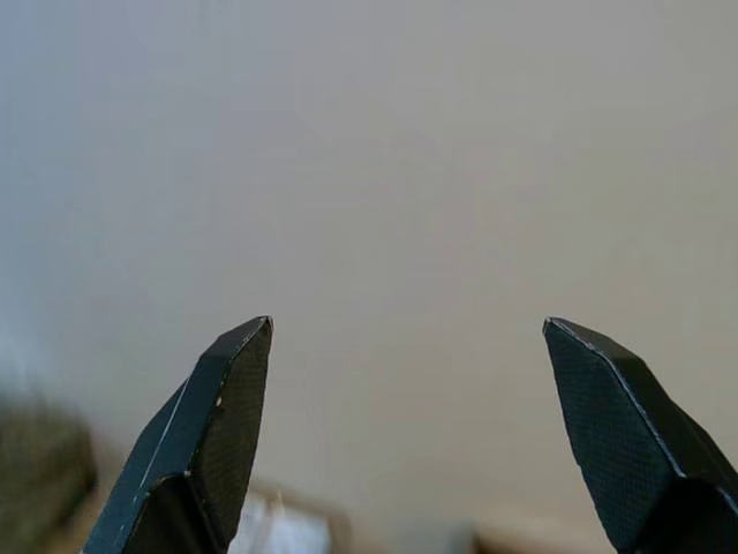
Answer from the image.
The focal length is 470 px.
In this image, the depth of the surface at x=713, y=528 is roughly 6.4 centimeters.
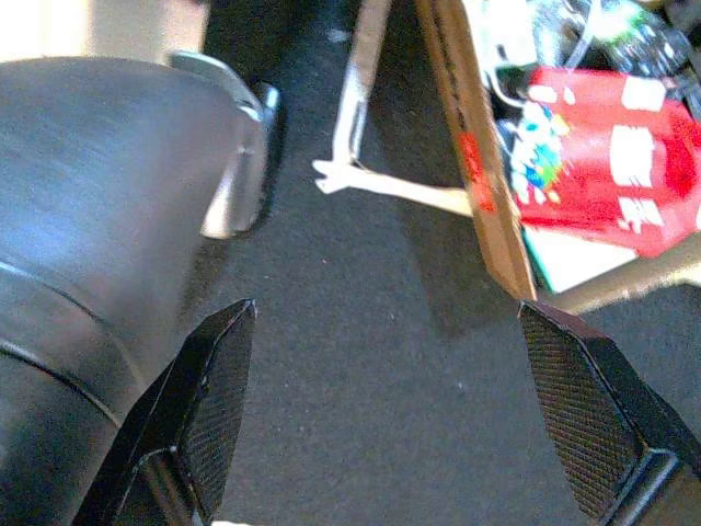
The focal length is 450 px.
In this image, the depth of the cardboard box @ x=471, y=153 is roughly 43.7 centimeters.
